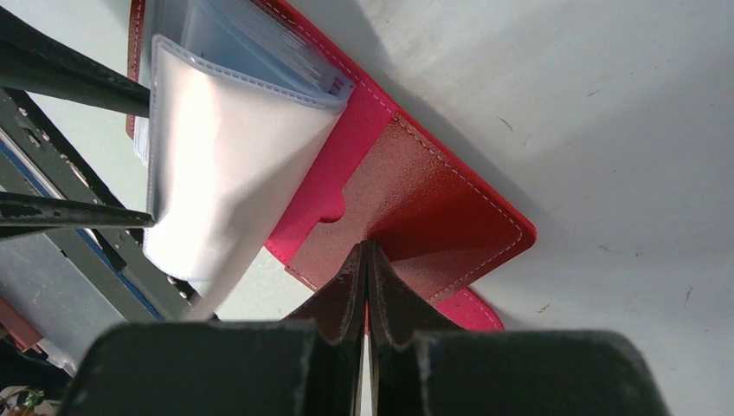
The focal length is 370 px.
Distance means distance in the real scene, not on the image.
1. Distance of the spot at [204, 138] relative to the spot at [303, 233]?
6.8 centimeters
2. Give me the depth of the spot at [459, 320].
15.3 centimeters
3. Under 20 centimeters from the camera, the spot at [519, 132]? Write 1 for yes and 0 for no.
1
